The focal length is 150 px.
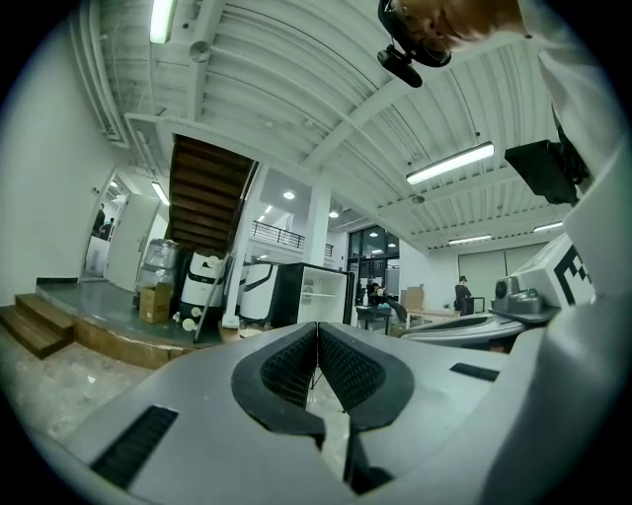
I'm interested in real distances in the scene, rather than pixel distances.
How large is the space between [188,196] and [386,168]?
16.140ft

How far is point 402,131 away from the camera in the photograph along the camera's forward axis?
1982mm

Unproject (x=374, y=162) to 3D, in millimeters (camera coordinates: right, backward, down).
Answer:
(1291, -2829, -1985)

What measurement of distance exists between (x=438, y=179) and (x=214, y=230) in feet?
20.507

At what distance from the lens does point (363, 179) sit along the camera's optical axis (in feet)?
11.192

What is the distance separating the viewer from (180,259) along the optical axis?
2.800 m

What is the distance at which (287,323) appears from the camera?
49.25 inches

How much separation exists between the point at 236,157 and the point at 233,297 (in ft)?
9.712

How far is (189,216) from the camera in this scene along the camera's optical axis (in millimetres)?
3375

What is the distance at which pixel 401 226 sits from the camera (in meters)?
5.381

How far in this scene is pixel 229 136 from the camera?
2.108 m

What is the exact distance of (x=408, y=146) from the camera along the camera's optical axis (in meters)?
2.247

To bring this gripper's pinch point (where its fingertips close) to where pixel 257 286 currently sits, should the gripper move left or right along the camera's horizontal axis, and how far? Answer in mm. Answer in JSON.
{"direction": "left", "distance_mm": 1143}

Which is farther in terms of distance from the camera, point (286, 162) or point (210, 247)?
point (210, 247)

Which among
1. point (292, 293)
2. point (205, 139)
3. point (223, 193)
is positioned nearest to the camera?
point (292, 293)

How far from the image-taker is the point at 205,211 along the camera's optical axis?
3.426 m

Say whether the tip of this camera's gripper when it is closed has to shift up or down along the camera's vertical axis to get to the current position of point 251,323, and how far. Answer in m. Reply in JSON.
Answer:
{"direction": "down", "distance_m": 0.743}

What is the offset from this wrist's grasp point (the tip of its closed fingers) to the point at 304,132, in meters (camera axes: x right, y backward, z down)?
(-0.216, -2.254, -2.340)

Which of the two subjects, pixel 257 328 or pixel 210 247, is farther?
pixel 210 247

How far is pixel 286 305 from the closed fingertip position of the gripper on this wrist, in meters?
1.323

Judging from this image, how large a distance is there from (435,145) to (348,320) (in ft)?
11.300

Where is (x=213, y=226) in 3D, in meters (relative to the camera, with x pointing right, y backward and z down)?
(-2.944, -3.780, -0.767)

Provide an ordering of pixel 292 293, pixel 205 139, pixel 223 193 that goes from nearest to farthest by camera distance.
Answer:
pixel 292 293 → pixel 205 139 → pixel 223 193

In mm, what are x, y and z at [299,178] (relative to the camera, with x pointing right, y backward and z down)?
(-369, -3222, -1740)

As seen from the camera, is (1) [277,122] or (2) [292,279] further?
(1) [277,122]

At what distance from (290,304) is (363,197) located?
3.836m

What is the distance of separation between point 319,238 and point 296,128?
7.165ft
